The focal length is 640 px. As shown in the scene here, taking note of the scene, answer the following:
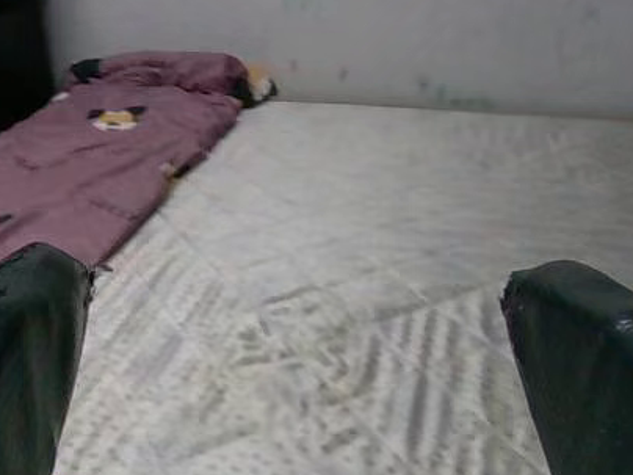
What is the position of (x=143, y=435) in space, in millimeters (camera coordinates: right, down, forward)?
(-167, 190, 598)

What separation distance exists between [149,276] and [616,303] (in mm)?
811

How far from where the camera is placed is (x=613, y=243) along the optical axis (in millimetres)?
942

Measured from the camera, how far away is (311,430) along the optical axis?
610 mm

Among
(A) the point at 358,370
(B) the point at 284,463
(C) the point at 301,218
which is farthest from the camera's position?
(C) the point at 301,218

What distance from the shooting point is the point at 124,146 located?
1208mm

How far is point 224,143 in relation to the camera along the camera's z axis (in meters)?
1.296

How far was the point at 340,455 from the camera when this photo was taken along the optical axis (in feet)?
1.917

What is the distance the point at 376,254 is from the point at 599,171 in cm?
50.6

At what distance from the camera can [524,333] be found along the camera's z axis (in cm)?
10.3

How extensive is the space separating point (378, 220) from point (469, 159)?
317 millimetres

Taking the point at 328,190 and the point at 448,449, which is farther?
the point at 328,190

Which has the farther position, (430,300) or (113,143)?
(113,143)

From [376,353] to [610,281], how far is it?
0.634 m

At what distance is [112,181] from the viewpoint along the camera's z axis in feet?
3.490

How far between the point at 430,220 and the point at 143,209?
44.6 cm

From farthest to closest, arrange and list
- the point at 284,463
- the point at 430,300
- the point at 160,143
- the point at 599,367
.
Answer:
the point at 160,143
the point at 430,300
the point at 284,463
the point at 599,367

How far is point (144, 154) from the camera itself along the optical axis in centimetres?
116.6

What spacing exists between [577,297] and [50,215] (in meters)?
0.967

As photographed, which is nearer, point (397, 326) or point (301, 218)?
point (397, 326)

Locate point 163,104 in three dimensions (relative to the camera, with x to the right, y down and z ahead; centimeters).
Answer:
(-33.9, -29.5, 139.4)

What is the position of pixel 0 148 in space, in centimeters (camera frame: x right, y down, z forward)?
(-62.3, -17.7, 120.7)

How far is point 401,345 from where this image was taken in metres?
0.729
